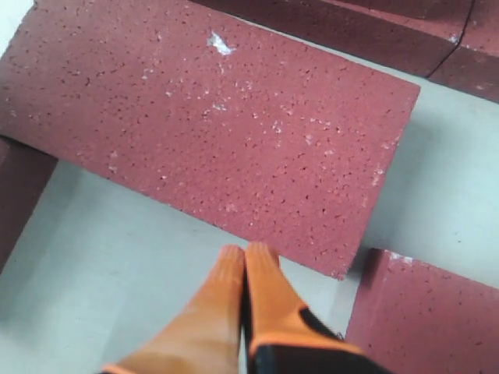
- measured depth of the propped dark-red paver at column 470, row 70 (centimetres): 23.6
- measured depth of the brick at column 263, row 134 (centimetres): 21.8
- jaw alignment to the propped dark-red paver at column 470, row 70 (centimetres; count right and up as positive): [+13.7, +4.7]
- lateral gap to the brick at column 263, row 134 (centimetres; count right as positive): +1.1
- Fingers up or down in cam image for the brick at column 263, row 134: up
